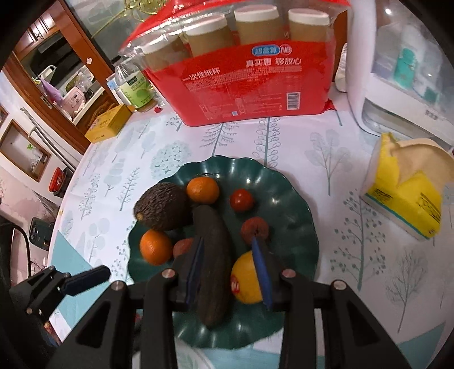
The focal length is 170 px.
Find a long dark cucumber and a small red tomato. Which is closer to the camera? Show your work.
Long dark cucumber: at (213, 300), depth ≈ 14.8 cm
Small red tomato: at (241, 200), depth ≈ 19.5 cm
Compare the depths: 14.8 < 19.5
Answer: long dark cucumber
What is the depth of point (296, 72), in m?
0.179
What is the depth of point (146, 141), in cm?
34.7
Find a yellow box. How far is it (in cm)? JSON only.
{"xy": [109, 123], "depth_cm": 38.2}
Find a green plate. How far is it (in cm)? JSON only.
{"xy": [279, 204], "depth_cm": 19.3}
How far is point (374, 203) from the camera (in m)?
0.160
